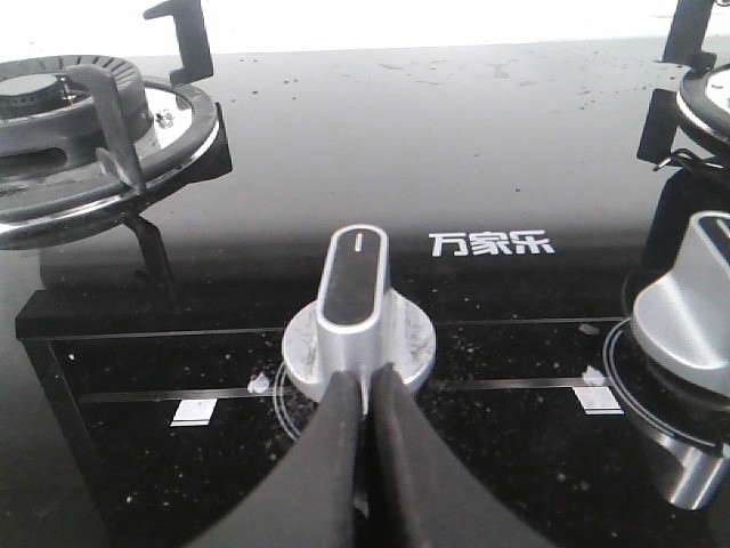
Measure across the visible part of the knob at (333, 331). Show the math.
Real span ≈ 3.9 cm
Edge pixels: (283, 358), (403, 296)
Span in the image = √((403 − 283)² + (358 − 296)²) = 135 px
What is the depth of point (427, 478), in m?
0.07
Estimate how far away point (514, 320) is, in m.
0.19
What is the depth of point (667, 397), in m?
0.16
